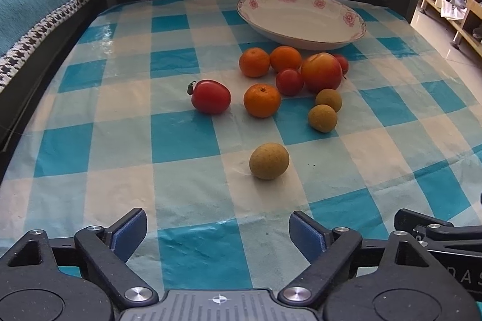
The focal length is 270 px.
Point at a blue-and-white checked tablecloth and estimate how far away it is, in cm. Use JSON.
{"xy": [180, 132], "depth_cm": 23.1}
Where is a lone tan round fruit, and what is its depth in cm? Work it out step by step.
Position in the image: (269, 161)
Endpoints: (251, 174), (286, 149)
Span in pixels = √((286 − 251)² + (174 − 149)²) = 43 px
True span ≈ 3.2 cm
Depth = focal length × true span / span in pixels = 270 × 3.2 / 43 = 20.1 cm
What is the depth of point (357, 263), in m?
0.08
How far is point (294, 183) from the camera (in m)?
0.20
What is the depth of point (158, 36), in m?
0.34
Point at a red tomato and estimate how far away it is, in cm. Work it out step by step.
Position in the image: (211, 97)
Endpoints: (191, 97), (231, 97)
Span in pixels = 231 − 191 = 40 px
True span ≈ 3.6 cm
Depth = focal length × true span / span in pixels = 270 × 3.6 / 40 = 24.3 cm
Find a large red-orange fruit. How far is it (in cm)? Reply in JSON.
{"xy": [321, 71], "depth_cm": 23.9}
